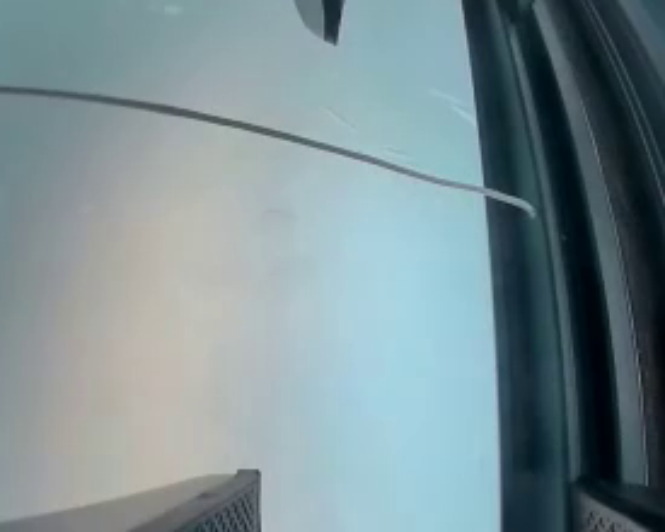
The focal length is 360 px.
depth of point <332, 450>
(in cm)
Approximately 13.1 cm.

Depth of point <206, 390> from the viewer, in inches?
Approximately 5.0 in.

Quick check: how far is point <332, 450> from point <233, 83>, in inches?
Approximately 6.8 in.

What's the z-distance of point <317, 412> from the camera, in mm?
Approximately 134 mm.

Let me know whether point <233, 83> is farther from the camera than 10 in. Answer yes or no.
No.

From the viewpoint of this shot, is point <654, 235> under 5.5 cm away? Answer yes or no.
No.

